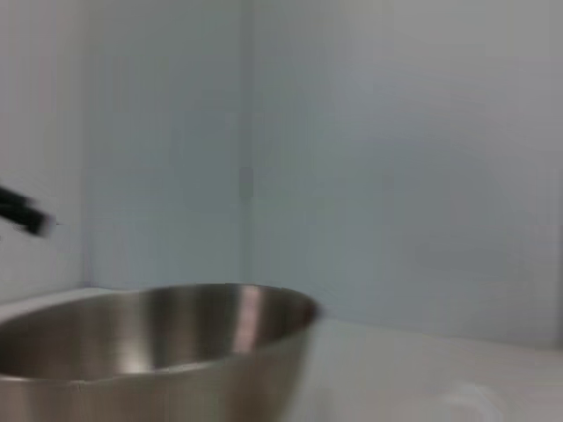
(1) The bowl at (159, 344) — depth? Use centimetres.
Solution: Roughly 42.7 centimetres.
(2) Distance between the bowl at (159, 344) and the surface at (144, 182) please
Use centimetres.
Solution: Roughly 50.8 centimetres.
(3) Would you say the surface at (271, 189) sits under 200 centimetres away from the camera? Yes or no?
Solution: Yes.
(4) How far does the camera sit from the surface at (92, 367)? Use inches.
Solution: Roughly 15.7 inches.
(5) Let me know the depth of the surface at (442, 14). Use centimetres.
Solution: Roughly 55.3 centimetres.
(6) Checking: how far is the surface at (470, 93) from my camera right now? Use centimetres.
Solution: Roughly 54.0 centimetres.
